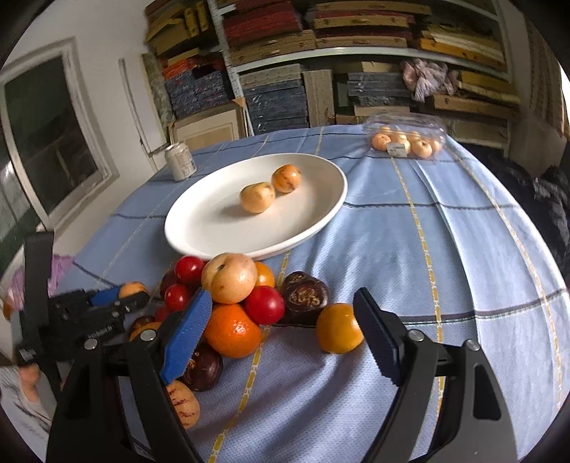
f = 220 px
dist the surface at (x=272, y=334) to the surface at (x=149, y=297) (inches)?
Somewhere around 6.0 in.
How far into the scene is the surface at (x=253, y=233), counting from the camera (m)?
Depth: 0.267 m.
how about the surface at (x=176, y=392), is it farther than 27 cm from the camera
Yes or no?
No
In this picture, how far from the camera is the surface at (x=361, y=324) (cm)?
9.9 cm, roughly.
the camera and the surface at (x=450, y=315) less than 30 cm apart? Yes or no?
Yes
